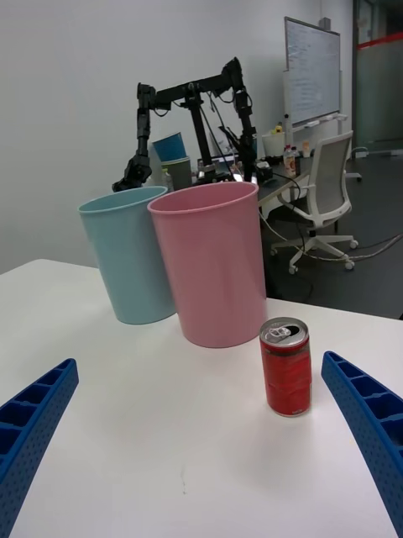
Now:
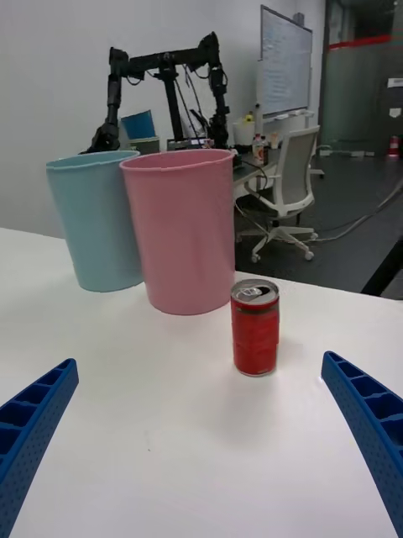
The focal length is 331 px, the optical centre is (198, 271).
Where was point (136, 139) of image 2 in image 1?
[167, 161]
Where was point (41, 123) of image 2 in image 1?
[78, 155]
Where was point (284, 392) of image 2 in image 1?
[319, 434]
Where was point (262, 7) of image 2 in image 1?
[286, 18]
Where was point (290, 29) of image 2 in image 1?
[316, 35]
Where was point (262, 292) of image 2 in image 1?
[291, 333]
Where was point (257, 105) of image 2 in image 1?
[286, 115]
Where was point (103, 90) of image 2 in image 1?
[134, 117]
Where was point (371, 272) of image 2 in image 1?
out of view
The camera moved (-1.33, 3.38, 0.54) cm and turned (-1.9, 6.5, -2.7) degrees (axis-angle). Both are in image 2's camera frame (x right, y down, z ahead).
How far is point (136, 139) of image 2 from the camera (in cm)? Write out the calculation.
Same point in image 1: (167, 161)
Lens distortion: small
Without the rotation = (167, 161) rotated by (1.9, -6.5, 2.7) degrees = (134, 144)
Shift in y = 144 - 139 = 5 px, too small to triangulate
Depth ~ 204.4 cm
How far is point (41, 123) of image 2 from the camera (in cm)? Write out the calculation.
Same point in image 1: (78, 155)
Lens distortion: small
Without the rotation = (78, 155) rotated by (1.9, -6.5, 2.7) degrees = (38, 130)
Shift in y = 130 - 123 = 7 px, too small to triangulate
Depth ~ 164.4 cm
